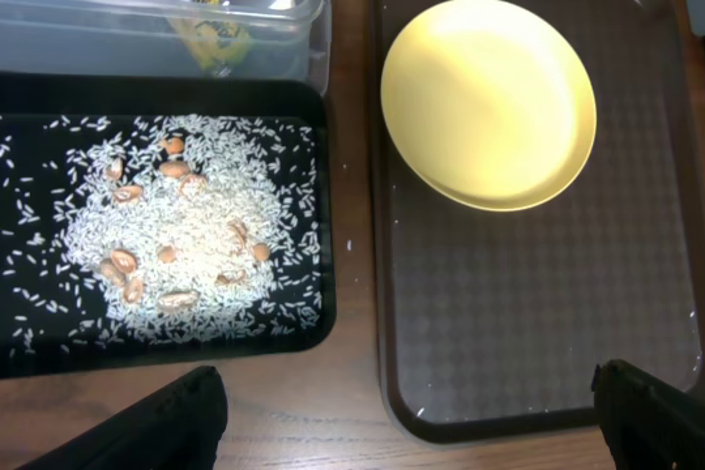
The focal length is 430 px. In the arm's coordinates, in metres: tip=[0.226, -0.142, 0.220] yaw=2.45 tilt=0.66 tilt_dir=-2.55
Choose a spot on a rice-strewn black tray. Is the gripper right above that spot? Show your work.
Rice-strewn black tray: pixel (30, 99)
Where the gripper would land: (338, 332)
Offset right in the picture ≈ -0.212 m
Offset up in the picture ≈ 0.152 m
Picture right, in the arm's axes = (cos(yaw), sin(yaw)) = (cos(2.45), sin(2.45)) = (-0.770, 0.638)
Picture up, in the arm's axes = (-sin(yaw), cos(yaw)) = (-0.638, -0.770)
Move = offset right × picture right + offset up × picture up = -0.212 × (-0.770, 0.638) + 0.152 × (-0.638, -0.770) = (0.066, -0.252) m
Target = tip + move = (0.226, -0.142) + (0.066, -0.252) = (0.292, -0.394) m
Length of the move = √(0.066² + (-0.252)²) = 0.260 m
Lined up (within 0.02 m)? 0.260 ≥ 0.02, so no
